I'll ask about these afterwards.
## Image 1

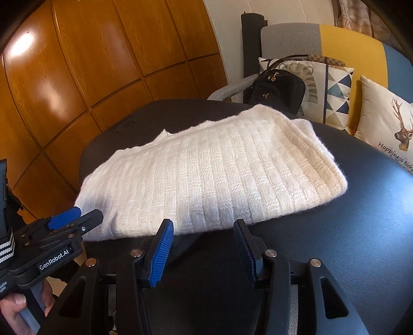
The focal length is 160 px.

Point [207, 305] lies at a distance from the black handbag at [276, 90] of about 30.0 inches.
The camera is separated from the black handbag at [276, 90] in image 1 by 22.4 inches.
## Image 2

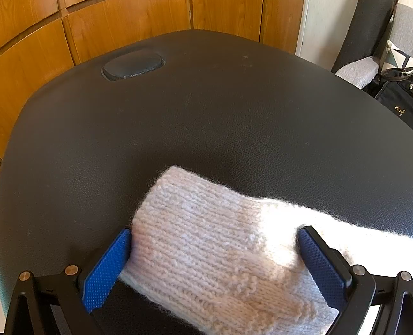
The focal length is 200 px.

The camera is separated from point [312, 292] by 2.9 inches.
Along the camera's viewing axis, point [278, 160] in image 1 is 8.2 inches out.
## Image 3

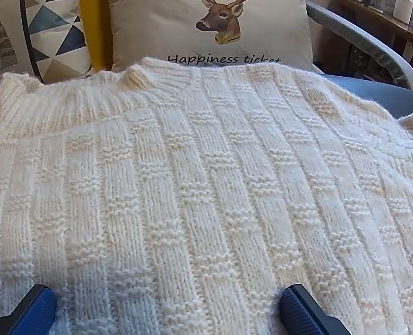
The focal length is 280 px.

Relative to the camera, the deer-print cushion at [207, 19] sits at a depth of 22.6 inches.
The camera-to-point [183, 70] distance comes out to 8.5 inches.
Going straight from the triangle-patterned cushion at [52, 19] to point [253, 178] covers 23.8 inches.
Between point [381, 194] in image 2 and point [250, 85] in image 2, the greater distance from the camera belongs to point [250, 85] in image 2.
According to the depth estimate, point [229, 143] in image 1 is 10.0 inches from the camera.
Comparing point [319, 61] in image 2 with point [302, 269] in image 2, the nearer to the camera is point [302, 269] in image 2.
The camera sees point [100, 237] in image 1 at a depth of 8.2 inches.
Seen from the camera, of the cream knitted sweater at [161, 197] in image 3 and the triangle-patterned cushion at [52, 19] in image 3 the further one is the triangle-patterned cushion.
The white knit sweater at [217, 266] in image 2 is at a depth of 3.3 inches.
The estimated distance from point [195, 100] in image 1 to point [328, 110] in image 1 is 23.2 inches.
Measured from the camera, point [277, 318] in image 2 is 2.6 inches away.
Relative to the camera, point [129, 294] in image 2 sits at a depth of 3.1 inches.
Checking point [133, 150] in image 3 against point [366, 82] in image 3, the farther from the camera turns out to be point [366, 82] in image 3.
